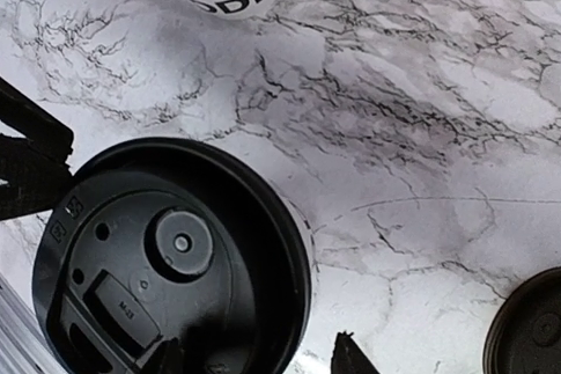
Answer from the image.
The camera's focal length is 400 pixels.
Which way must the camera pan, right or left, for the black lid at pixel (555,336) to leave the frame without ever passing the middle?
left

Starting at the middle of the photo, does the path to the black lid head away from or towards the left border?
away from

